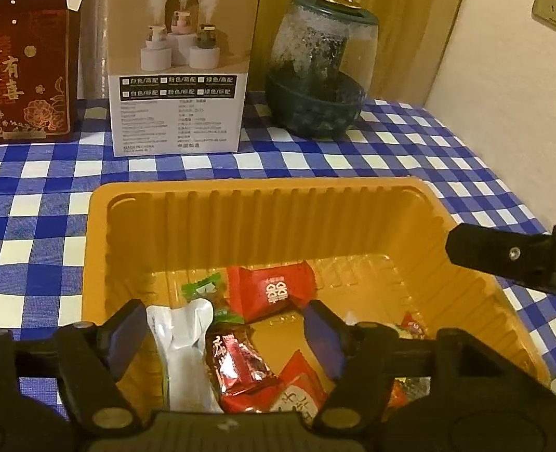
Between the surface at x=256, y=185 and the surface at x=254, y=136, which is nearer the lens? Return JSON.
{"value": "surface at x=256, y=185"}
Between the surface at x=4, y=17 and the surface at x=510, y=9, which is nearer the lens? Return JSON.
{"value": "surface at x=4, y=17"}
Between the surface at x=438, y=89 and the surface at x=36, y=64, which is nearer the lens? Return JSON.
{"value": "surface at x=36, y=64"}
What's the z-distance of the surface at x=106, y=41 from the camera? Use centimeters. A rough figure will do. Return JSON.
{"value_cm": 28}
